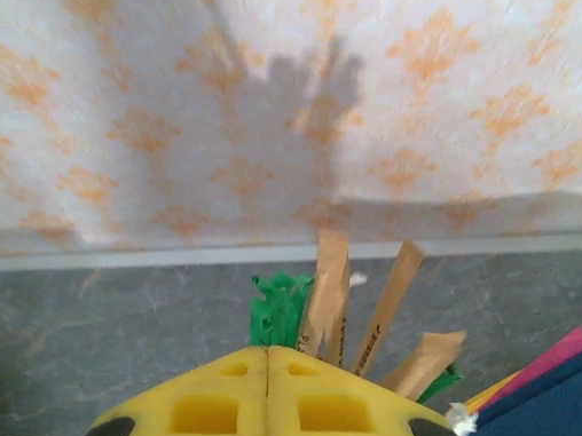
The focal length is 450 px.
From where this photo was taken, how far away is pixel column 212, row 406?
about 7.2 cm
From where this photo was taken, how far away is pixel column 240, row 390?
about 7.2 cm
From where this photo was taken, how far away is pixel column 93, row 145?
about 36.0 cm
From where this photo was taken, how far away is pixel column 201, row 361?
about 41.2 cm
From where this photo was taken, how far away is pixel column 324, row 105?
about 33.4 cm
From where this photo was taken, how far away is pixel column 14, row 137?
about 34.9 cm
